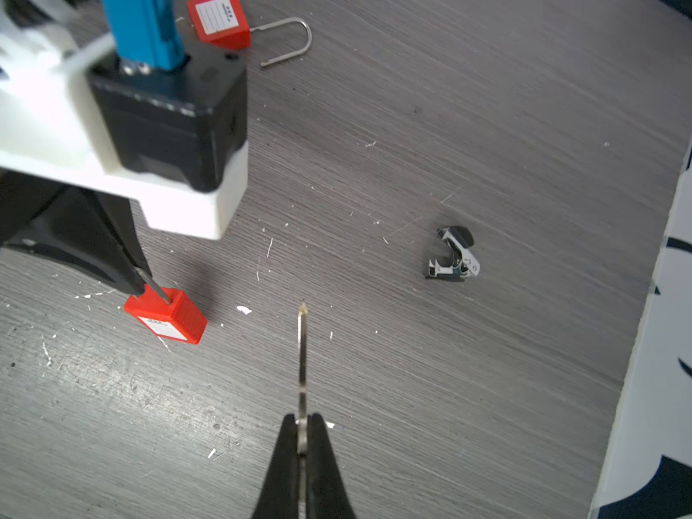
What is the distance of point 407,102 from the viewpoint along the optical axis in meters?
0.306

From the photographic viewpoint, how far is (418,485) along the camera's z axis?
0.274 meters

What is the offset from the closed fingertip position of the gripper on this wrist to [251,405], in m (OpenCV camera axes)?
(-0.068, 0.067, 0.149)

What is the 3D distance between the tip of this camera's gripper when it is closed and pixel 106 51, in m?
0.111

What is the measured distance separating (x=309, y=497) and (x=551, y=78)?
434 millimetres

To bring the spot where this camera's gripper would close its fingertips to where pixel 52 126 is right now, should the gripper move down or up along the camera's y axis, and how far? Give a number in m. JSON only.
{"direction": "up", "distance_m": 0.088}

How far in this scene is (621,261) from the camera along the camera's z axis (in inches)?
13.87

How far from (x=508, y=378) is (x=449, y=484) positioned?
108 millimetres

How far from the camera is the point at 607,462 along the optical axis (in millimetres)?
330

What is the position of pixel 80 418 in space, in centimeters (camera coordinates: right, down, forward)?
(-21.7, 12.2, 20.6)

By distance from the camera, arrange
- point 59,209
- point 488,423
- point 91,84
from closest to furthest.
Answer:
point 91,84, point 59,209, point 488,423

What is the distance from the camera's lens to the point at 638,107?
0.377m

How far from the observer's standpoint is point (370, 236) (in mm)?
283

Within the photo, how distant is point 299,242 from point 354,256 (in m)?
0.053

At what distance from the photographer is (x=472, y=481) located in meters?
0.288

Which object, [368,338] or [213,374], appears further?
[368,338]

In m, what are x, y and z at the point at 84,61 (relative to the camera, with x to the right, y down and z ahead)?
(-0.060, -0.043, 0.059)

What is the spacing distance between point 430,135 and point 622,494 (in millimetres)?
392

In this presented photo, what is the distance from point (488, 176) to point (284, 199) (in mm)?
210

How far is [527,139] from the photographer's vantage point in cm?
33.7

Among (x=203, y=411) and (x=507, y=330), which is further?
(x=507, y=330)

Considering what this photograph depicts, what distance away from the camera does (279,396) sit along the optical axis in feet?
0.813

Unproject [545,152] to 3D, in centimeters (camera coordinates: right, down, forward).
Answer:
(20.5, -10.5, 34.1)

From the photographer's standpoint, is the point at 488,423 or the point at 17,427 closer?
the point at 17,427

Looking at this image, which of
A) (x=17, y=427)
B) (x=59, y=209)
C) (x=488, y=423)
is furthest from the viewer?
(x=488, y=423)

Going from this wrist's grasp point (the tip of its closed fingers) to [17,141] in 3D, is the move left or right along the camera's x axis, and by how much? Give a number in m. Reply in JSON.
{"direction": "left", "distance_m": 0.077}

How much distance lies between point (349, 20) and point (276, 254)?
235mm
